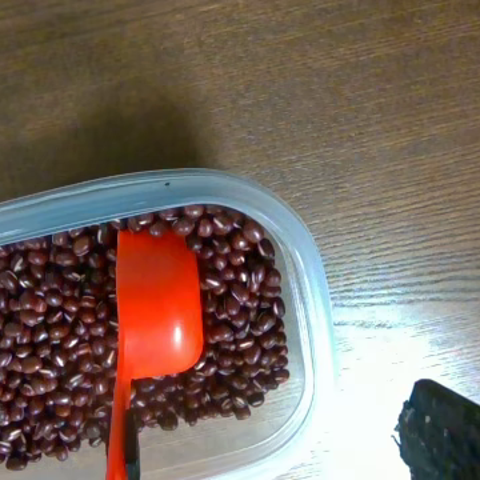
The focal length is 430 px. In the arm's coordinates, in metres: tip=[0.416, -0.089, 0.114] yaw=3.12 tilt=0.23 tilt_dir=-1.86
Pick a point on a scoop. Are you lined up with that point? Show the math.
Scoop: pixel (159, 311)
Going straight down, the gripper lands at: (192, 307)
Offset right in the picture ≈ -0.011 m
Offset up in the picture ≈ 0.000 m
Picture right, in the arm's axes = (cos(yaw), sin(yaw)) = (cos(3.12), sin(3.12)) = (-1.000, 0.022)
Picture up, in the arm's axes = (-sin(yaw), cos(yaw)) = (-0.022, -1.000)
Move = offset right × picture right + offset up × picture up = -0.011 × (-1.000, 0.022) + 0.000 × (-0.022, -1.000) = (0.011, 0.000) m
Target = tip + move = (0.416, -0.089) + (0.011, 0.000) = (0.427, -0.089) m
Distance to move = √(0.011² + 0.000²) = 0.011 m
Lined up (within 0.02 m)? 0.011 < 0.02, so yes
